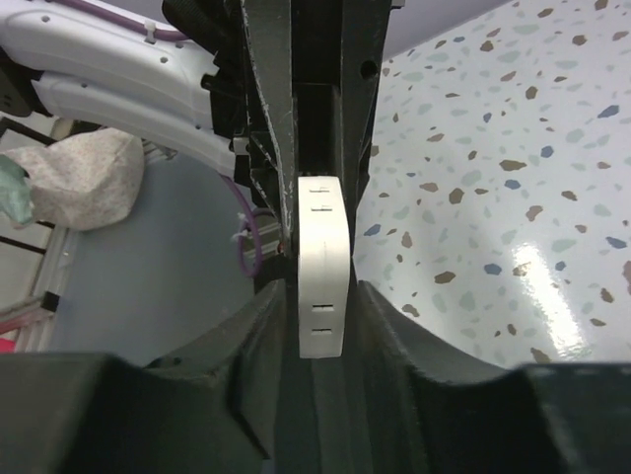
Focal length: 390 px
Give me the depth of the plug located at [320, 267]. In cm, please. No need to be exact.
about 12 cm

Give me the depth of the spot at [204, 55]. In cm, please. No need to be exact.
about 30 cm

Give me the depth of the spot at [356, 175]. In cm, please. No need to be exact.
about 16 cm

